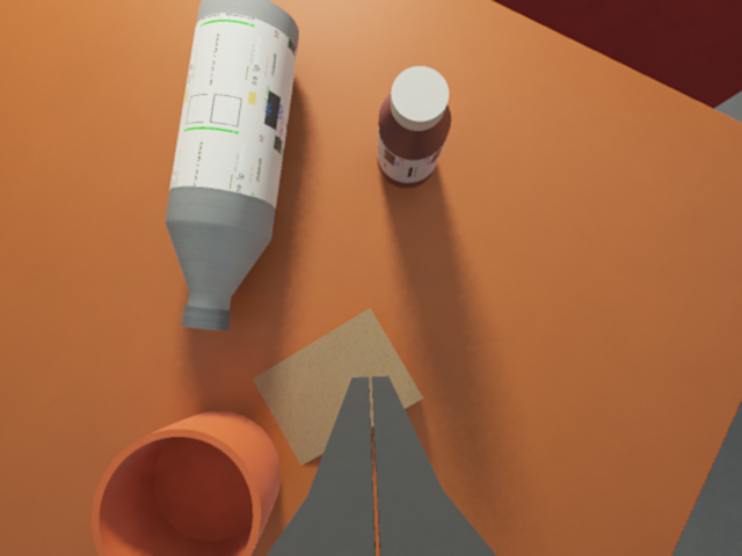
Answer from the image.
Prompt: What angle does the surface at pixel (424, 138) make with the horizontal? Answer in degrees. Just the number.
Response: 68

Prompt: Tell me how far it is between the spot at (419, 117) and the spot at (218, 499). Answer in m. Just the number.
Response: 0.277

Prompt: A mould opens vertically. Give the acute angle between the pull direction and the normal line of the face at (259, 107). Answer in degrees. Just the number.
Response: 40

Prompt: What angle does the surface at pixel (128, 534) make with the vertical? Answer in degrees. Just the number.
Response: 1

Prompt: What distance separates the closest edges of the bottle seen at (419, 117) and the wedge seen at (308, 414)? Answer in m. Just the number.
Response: 0.091

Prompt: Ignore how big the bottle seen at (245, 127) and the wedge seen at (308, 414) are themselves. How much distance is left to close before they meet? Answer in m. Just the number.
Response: 0.042

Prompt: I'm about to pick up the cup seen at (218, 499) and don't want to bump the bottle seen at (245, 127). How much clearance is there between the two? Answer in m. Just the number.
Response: 0.055

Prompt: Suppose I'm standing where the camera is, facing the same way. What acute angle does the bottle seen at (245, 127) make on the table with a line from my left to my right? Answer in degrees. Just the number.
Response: 83

